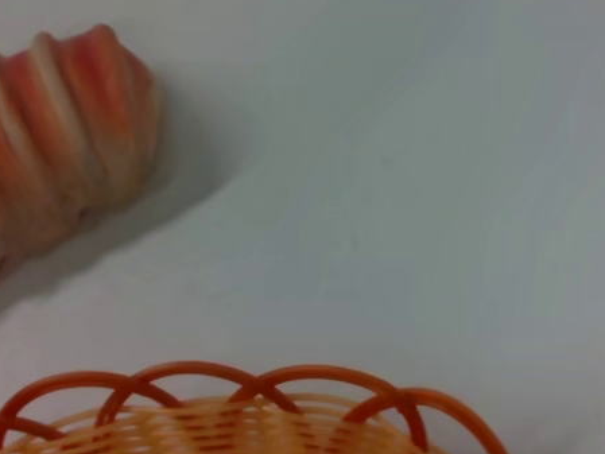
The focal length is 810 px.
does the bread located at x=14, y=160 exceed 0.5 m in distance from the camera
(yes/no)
no

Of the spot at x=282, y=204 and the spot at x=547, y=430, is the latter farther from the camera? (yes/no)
no

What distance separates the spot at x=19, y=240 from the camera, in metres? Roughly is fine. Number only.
0.25

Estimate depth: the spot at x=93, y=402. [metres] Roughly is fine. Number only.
0.24

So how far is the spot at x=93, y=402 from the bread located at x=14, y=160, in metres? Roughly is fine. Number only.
0.07

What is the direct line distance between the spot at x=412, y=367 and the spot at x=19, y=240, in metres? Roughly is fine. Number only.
0.12

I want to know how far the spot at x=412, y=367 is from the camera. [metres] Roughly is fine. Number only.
0.23

